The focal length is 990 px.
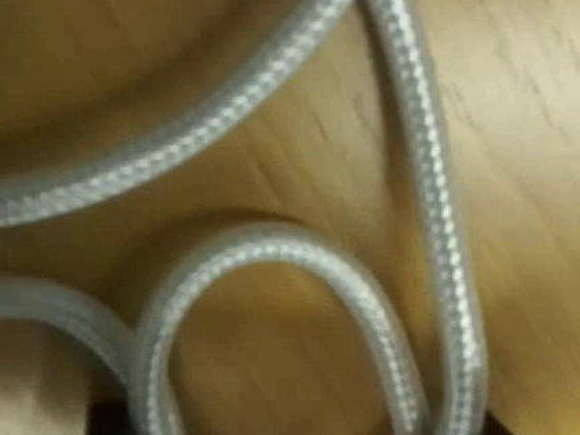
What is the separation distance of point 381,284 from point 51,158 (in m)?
0.06

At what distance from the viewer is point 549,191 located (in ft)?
0.56

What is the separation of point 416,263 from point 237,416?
0.130 feet

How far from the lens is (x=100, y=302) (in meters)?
0.16

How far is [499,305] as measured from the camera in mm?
175

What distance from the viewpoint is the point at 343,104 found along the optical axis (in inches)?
6.35

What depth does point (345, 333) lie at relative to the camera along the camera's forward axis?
17.0 centimetres

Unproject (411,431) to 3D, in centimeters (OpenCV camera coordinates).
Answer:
(2.0, 3.6, 17.1)

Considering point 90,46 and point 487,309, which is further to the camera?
point 487,309

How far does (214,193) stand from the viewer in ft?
0.53

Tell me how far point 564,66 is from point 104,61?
71 millimetres

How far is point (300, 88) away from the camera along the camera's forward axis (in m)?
0.16

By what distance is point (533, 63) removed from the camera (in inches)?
6.50

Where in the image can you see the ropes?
(6, 300)

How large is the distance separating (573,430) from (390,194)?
2.26 inches

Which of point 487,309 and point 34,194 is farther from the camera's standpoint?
point 487,309

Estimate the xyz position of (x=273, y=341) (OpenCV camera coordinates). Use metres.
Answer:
(-0.003, 0.021, 0.168)
